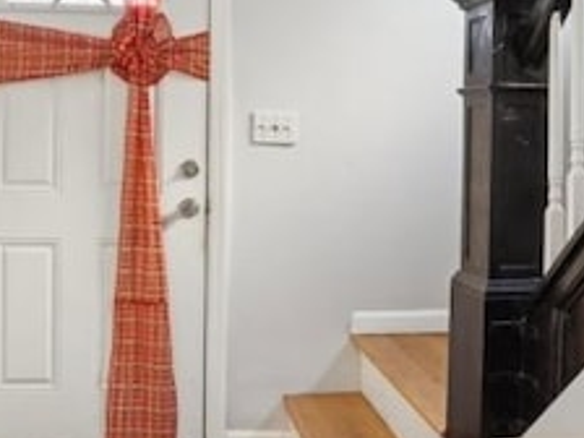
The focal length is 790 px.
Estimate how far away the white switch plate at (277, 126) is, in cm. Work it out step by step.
Endpoints: (248, 128), (300, 128)
Real size: about 18.4 cm
Size in the image = 300 - 248 = 52 px
Depth = focal length * real size / size in the image = 790 * 18.4 / 52 = 279.5 cm
